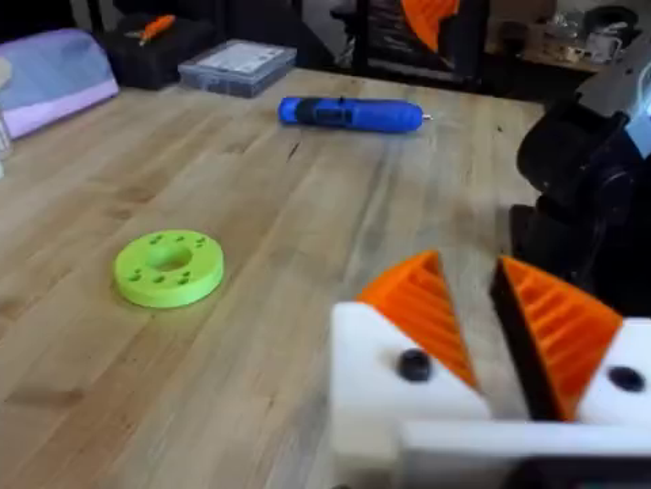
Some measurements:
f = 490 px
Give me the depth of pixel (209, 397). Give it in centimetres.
33.9
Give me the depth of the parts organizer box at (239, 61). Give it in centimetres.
83.5
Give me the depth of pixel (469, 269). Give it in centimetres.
46.7
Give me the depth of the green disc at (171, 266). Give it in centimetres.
43.8
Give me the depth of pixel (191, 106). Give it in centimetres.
75.6
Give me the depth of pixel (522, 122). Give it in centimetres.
77.9
